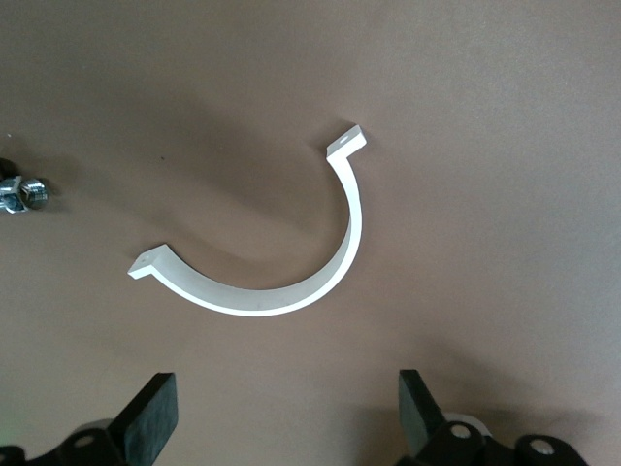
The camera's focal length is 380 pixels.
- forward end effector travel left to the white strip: 115 mm
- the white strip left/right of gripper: left
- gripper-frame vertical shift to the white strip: 34 mm up
